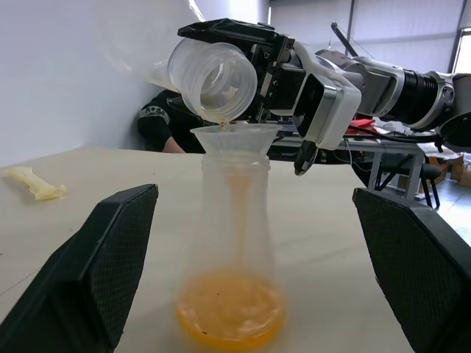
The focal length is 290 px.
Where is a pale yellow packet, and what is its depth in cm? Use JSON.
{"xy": [43, 190], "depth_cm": 47.2}
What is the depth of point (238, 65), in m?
0.19
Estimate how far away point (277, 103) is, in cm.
22.2
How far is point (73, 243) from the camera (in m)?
0.06
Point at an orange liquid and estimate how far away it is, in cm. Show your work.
Location: (229, 309)
Edge pixels: (176, 309), (284, 309)
Apparent size = 284 - 176 = 108 px
True size ~ 8.7 cm
Depth = focal length * true size / apparent size = 290 * 8.7 / 108 = 23.4 cm
